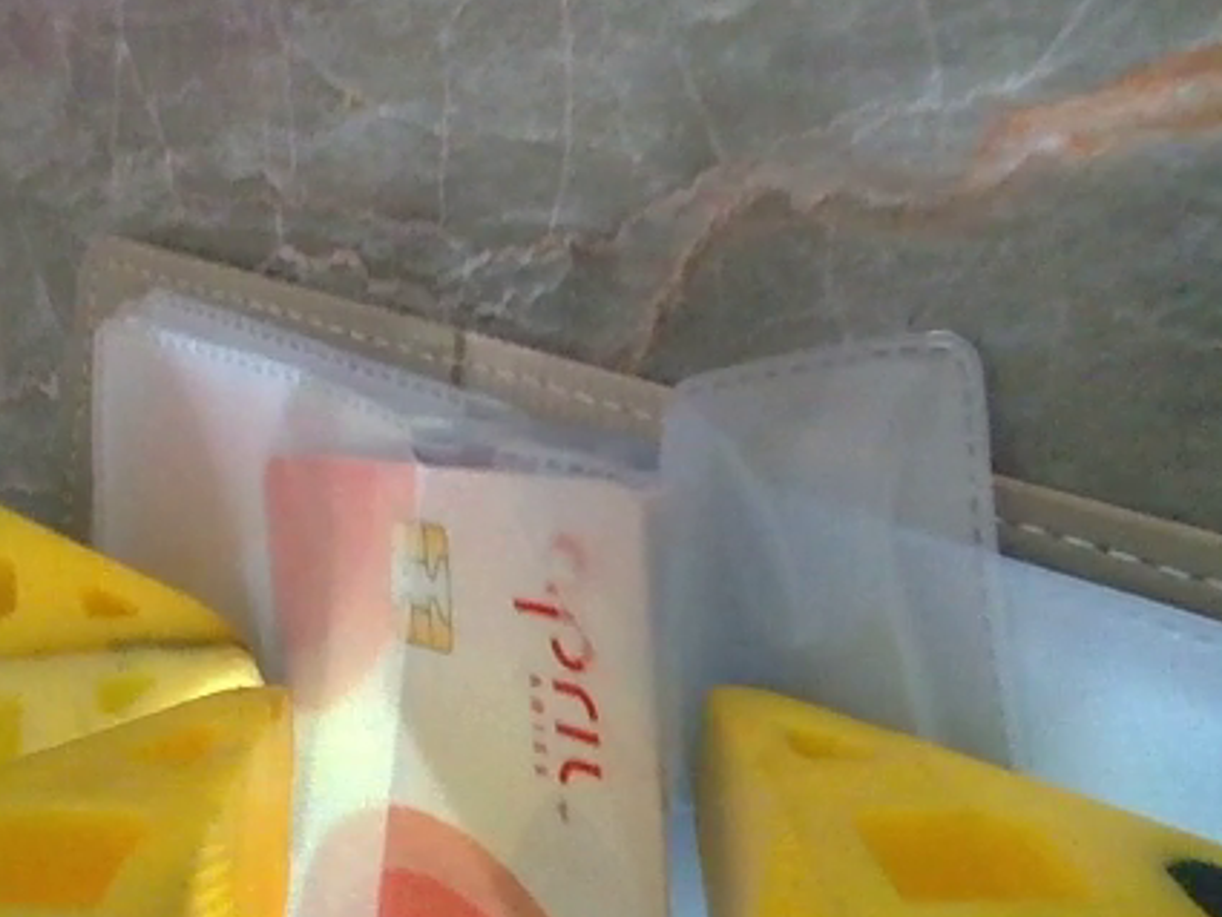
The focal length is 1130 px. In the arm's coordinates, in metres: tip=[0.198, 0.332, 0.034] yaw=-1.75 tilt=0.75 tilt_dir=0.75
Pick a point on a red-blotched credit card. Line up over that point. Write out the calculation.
Red-blotched credit card: at (484, 602)
Spot straight below the gripper: (505, 737)
Error right in the picture ~ -0.002 m
Error up in the picture ~ 0.012 m
Picture right, in the arm's axes = (cos(yaw), sin(yaw)) = (cos(-1.75), sin(-1.75)) = (-0.178, -0.984)
Picture up, in the arm's axes = (-sin(yaw), cos(yaw)) = (0.984, -0.178)
Move = error right * picture right + error up * picture up = -0.002 * (-0.178, -0.984) + 0.012 * (0.984, -0.178) = (0.012, 0.000) m
Goal = tip + move = (0.198, 0.332) + (0.012, 0.000) = (0.210, 0.332) m
Length of the move = sqrt(0.012**2 + 0.000**2) = 0.012 m
Lined up to begin with (within 0.02 m)? 0.012 < 0.02, so yes
